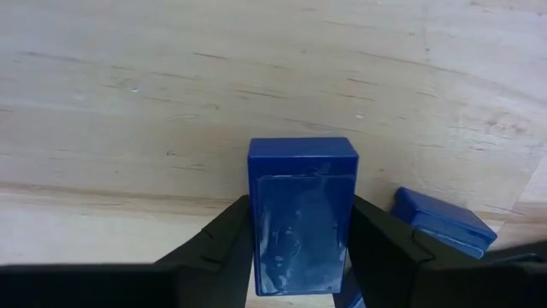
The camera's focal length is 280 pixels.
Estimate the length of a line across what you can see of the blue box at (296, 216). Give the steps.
Physical size ≈ 3.0 cm
Edges: (253, 217), (349, 215)
Size in the image = sqrt((349 - 253)^2 + (217 - 215)^2) = 96 px
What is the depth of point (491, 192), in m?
0.103
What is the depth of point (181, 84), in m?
0.085
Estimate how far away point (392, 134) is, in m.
0.093
